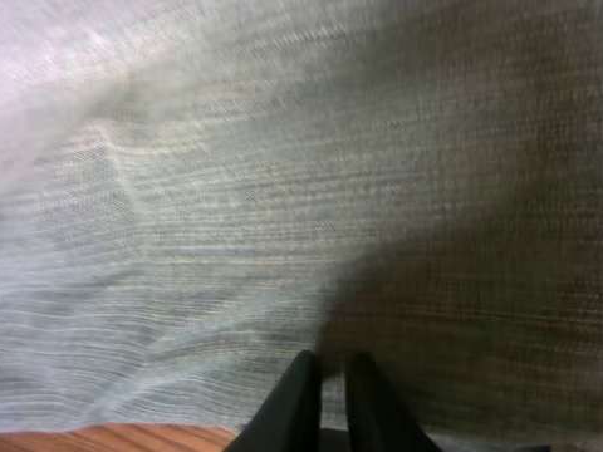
* **the surface at 549,21 camera distance:** 68 millimeters
* **the surface at 574,133 distance from viewpoint:** 70 millimeters
* **the surface at 567,106 depth (from camera):** 69 millimeters
* **nearest to cam (the surface at 277,432|the surface at 352,369):** The surface at 277,432
